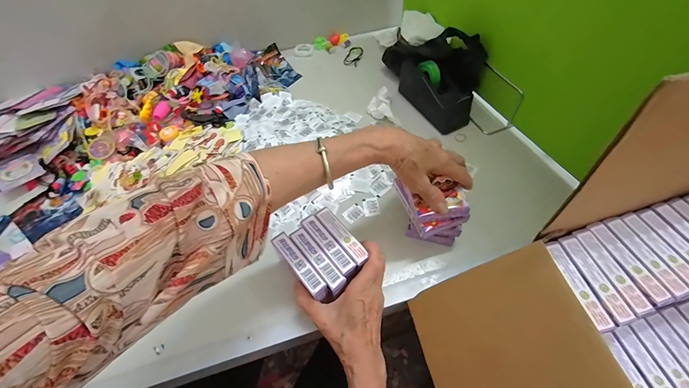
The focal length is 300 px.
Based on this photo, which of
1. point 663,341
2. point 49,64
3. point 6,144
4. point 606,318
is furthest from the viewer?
point 49,64

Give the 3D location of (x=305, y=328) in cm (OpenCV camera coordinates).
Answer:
(-4.9, 16.9, 38.0)

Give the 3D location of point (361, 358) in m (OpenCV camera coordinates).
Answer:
(0.018, 0.178, 0.329)

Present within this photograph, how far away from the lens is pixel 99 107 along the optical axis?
1.844ft

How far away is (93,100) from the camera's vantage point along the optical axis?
22.22 inches

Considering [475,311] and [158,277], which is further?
[475,311]

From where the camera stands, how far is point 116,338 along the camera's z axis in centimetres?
20.1

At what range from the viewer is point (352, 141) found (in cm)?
29.4

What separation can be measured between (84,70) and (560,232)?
0.892 metres

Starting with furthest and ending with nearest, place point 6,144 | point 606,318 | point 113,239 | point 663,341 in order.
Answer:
1. point 6,144
2. point 663,341
3. point 606,318
4. point 113,239

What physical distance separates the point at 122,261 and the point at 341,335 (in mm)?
226

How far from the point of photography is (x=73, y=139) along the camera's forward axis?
1.789 feet

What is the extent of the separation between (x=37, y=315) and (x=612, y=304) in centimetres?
44.3

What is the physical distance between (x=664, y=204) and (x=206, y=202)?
491mm

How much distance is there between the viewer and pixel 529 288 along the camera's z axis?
1.058 feet

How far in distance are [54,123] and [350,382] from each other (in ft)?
2.174

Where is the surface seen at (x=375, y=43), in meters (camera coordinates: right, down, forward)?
(0.075, -0.358, 0.723)

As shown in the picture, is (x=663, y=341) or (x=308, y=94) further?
(x=308, y=94)

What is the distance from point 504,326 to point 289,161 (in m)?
0.287

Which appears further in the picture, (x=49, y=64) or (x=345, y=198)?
(x=49, y=64)

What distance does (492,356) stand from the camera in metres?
0.327

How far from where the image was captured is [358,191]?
1.622ft

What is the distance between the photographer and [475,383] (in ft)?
1.076
